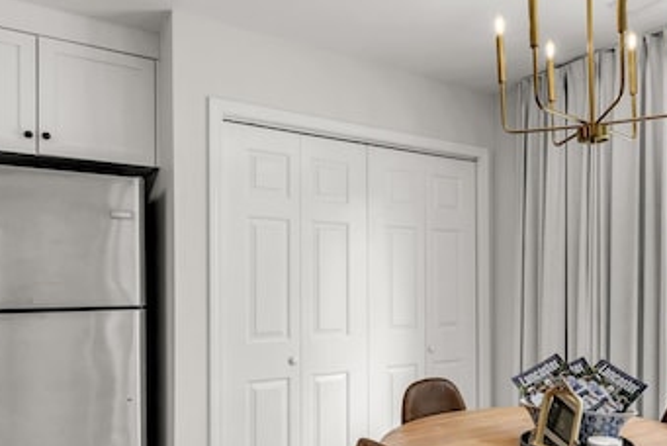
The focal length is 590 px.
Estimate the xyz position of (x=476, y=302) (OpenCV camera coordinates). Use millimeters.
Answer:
(912, 502, 3634)

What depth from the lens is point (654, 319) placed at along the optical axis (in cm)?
256

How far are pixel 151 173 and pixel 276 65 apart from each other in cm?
82

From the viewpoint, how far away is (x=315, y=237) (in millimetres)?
3201

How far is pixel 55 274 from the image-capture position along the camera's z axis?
273 cm

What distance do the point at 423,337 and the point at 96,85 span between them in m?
2.12

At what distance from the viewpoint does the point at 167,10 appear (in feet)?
9.55

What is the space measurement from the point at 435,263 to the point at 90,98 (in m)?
1.95

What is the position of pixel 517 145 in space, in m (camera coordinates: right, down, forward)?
(1.15, -0.48, 3.57)

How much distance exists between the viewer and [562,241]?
3.14 m

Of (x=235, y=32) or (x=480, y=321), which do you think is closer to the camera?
(x=235, y=32)

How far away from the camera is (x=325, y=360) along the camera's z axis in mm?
3185

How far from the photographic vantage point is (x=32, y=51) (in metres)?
2.92

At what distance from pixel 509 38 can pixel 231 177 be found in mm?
1526

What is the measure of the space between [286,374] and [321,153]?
1.17 m

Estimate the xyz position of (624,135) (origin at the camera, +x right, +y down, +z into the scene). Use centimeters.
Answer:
(137, -41, 262)

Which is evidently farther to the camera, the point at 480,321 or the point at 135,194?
the point at 480,321

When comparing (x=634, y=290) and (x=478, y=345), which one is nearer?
(x=634, y=290)

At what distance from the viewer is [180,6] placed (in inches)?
113

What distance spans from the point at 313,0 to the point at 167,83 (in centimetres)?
79

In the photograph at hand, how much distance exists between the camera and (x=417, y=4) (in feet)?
8.76

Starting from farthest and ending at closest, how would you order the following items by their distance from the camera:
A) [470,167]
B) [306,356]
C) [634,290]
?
1. [470,167]
2. [306,356]
3. [634,290]

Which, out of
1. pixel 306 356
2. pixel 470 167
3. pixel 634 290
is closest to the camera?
pixel 634 290
